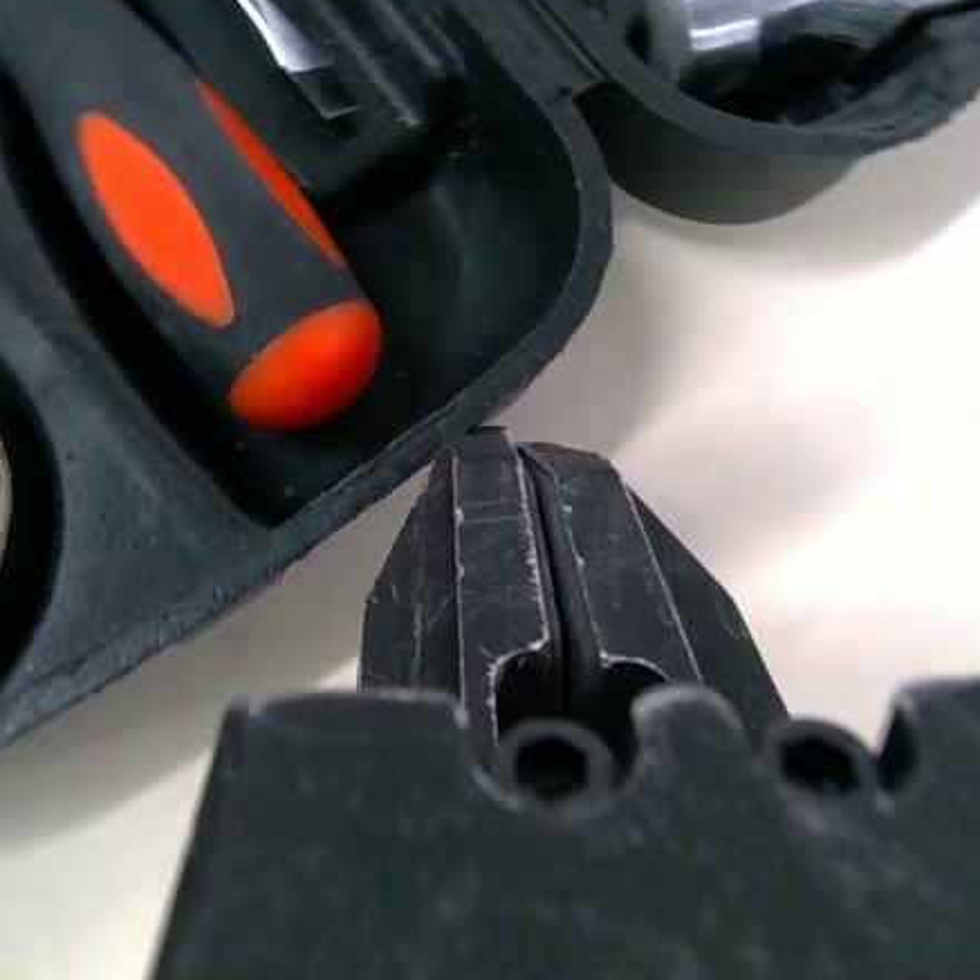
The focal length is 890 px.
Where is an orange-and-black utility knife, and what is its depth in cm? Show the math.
Position in the image: (198, 216)
Endpoints: (75, 199), (216, 92)
Span in the image = √((216 - 75)² + (199 - 92)²) = 177 px
True span ≈ 2.5 cm
Depth = focal length · true span / span in the image = 890 · 2.5 / 177 = 12.6 cm
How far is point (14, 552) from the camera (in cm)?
11.7
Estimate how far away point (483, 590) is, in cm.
6.9
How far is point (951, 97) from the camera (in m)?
0.127
